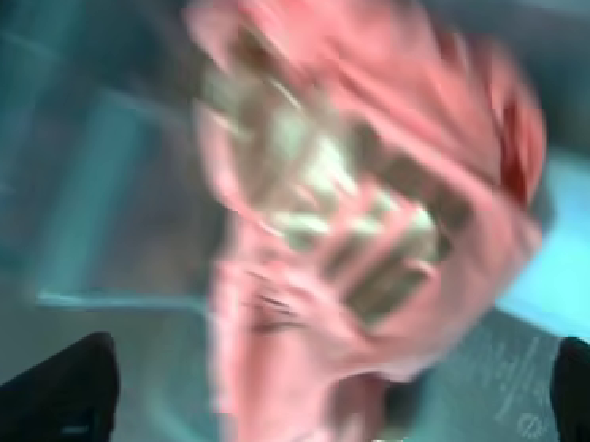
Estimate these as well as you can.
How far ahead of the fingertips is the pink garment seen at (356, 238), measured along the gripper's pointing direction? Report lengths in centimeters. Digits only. 10.3
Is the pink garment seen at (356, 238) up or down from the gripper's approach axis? down
